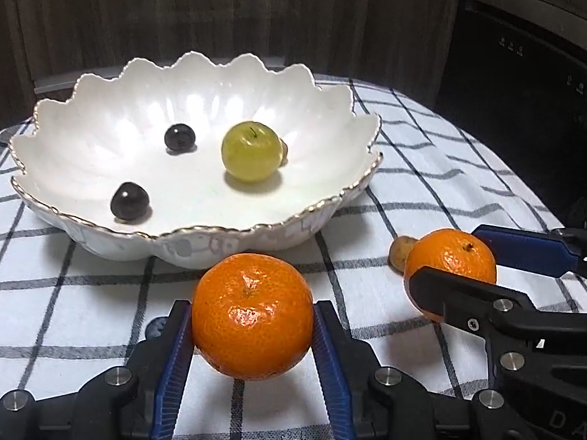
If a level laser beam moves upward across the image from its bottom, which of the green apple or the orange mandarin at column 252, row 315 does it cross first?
the orange mandarin
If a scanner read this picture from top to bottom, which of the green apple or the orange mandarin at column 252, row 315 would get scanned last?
the orange mandarin
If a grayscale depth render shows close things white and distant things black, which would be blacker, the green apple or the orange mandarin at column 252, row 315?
the green apple
